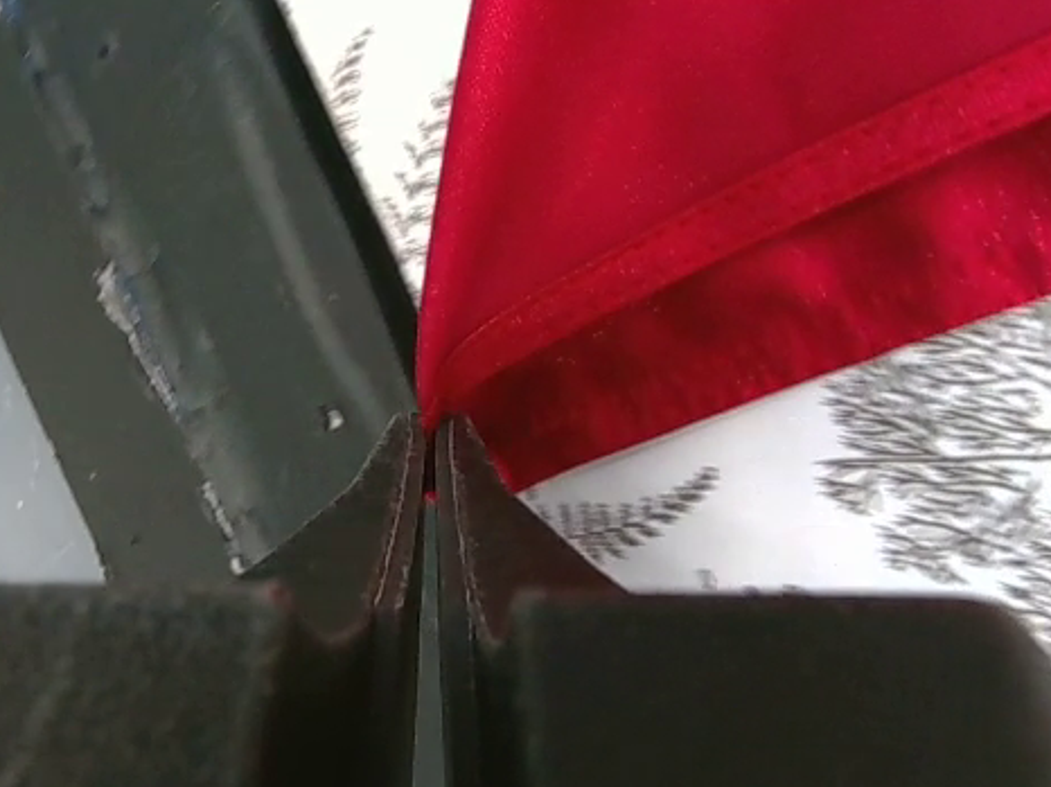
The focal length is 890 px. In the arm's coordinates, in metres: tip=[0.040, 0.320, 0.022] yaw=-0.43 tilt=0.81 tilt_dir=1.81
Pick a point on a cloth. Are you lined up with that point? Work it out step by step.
Cloth: pixel (808, 98)
Spot straight below the gripper: (460, 418)
Gap right in the picture ≈ 0.054 m
Gap up in the picture ≈ 0.055 m
Picture right, in the arm's axes = (cos(yaw), sin(yaw)) = (cos(-0.43), sin(-0.43)) = (0.909, -0.417)
Picture up, in the arm's axes = (-sin(yaw), cos(yaw)) = (0.417, 0.909)
Move = gap right × picture right + gap up × picture up = 0.054 × (0.909, -0.417) + 0.055 × (0.417, 0.909) = (0.072, 0.027) m
Target = tip + move = (0.040, 0.320) + (0.072, 0.027) = (0.112, 0.347) m
Length of the move = √(0.072² + 0.027²) = 0.077 m
Lined up (within 0.02 m)? 0.077 ≥ 0.02, so no
